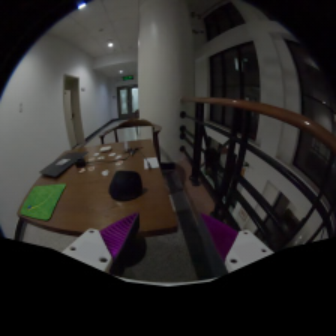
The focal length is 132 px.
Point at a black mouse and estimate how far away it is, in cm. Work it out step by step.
Position in the image: (125, 185)
Edges: (126, 171), (126, 200)
Size in pixels = 200 − 171 = 29 px
Real size ≈ 8.4 cm
Depth = focal length × real size / size in pixels = 132 × 8.4 / 29 = 38.2 cm
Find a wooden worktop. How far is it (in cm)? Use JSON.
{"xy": [83, 207], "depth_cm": 32.3}
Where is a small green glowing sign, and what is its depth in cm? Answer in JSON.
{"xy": [128, 77], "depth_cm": 526.7}
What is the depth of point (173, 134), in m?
1.68
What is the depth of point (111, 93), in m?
5.51
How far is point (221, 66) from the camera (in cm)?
391.6
